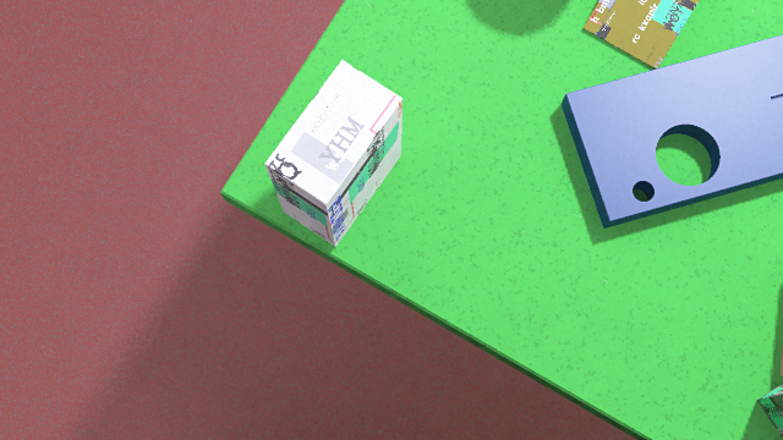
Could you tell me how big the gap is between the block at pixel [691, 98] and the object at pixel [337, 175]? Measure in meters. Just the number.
0.14
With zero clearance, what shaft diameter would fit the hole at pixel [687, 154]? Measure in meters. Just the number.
0.05
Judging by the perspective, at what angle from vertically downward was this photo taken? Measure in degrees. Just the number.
14
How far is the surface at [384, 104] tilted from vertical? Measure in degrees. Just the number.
90
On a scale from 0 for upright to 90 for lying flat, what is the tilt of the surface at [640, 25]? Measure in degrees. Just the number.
66
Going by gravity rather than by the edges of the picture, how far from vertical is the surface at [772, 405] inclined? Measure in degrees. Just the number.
0
